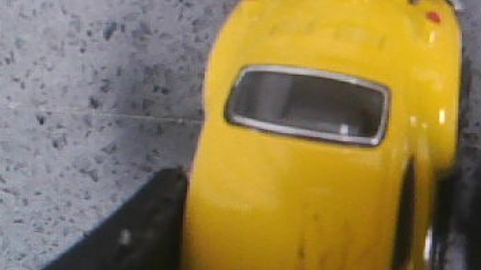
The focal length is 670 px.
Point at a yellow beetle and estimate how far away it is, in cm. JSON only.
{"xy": [324, 155], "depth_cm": 9.4}
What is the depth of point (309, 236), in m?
0.09
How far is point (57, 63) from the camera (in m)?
0.15
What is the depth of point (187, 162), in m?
0.14
